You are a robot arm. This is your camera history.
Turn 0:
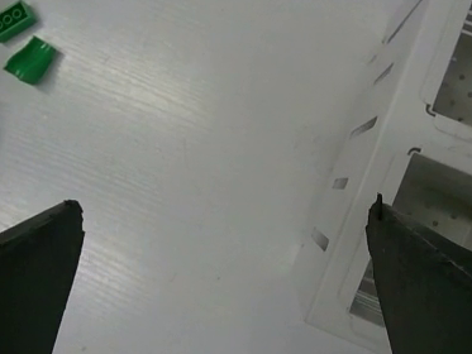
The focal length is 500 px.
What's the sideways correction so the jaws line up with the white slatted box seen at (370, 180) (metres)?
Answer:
Right 0.060 m
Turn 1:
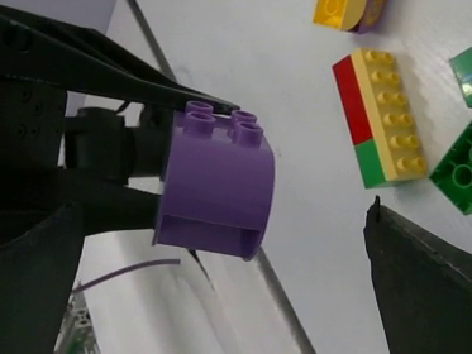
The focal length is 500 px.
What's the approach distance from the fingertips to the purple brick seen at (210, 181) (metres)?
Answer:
~0.005 m
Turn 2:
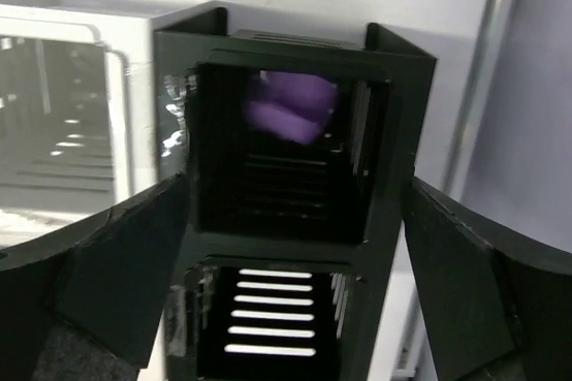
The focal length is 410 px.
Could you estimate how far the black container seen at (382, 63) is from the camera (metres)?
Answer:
~0.153 m
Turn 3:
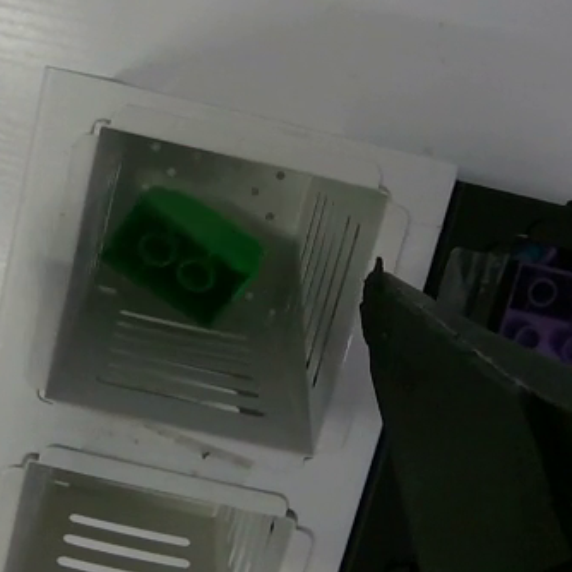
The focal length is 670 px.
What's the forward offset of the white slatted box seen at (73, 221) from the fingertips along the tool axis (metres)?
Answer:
~0.024 m
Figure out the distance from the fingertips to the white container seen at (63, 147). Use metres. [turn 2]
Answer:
~0.159 m
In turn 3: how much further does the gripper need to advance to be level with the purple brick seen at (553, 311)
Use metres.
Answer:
~0.031 m
